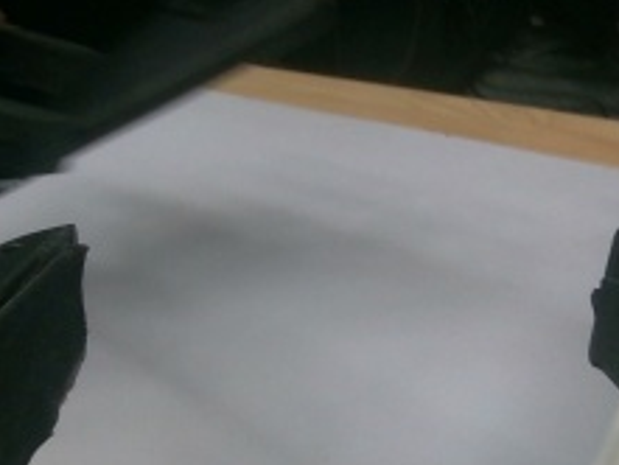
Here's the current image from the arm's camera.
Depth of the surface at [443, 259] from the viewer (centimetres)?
34.3 centimetres
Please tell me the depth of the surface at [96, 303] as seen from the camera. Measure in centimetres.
35.7 centimetres
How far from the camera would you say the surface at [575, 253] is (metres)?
0.331 metres
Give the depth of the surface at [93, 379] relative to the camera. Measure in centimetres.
30.9 centimetres
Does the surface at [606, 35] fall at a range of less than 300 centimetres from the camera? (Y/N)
Y
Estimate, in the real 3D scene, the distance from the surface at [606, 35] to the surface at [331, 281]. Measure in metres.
1.577 metres
